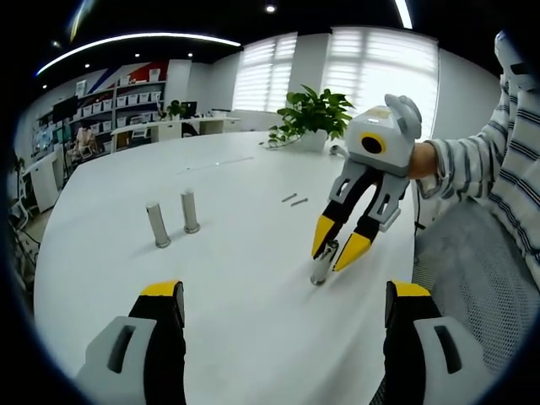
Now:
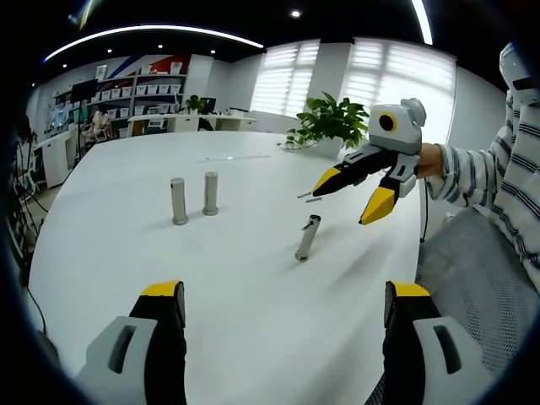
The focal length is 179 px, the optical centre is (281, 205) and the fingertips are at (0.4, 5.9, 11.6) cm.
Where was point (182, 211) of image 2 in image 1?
[163, 234]
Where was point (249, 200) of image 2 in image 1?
[232, 210]
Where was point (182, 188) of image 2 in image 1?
[158, 211]
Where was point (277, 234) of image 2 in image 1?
[263, 246]
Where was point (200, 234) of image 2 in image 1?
[184, 253]
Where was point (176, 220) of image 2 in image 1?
[159, 243]
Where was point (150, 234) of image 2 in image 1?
[135, 261]
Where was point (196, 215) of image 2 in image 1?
[178, 235]
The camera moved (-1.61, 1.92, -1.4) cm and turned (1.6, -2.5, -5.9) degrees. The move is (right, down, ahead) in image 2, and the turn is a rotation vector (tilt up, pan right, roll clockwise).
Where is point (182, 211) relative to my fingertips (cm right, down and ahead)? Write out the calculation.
Same point in image 1: (163, 234)
Lens distortion: too large to triangulate
Depth by eye ≈ 22.2 cm
Right of the camera ≈ -13.8 cm
Down from the camera ≈ 0.8 cm
Offset = (right, down, depth) − fingertips = (-13.8, 0.8, 22.2) − (0.4, 5.9, 11.6) = (-14.2, -5.1, 10.6) cm
Is that point where the fingertips would close? no
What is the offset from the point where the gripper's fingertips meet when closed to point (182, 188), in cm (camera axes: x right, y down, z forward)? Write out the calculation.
Same point in image 1: (158, 211)
Lens distortion: too large to triangulate
Depth by eye ≈ 20.7 cm
Right of the camera ≈ -13.0 cm
Down from the camera ≈ -2.3 cm
Offset = (right, down, depth) − fingertips = (-13.0, -2.3, 20.7) − (0.4, 5.9, 11.6) = (-13.4, -8.2, 9.1) cm
Is that point where the fingertips would close? no
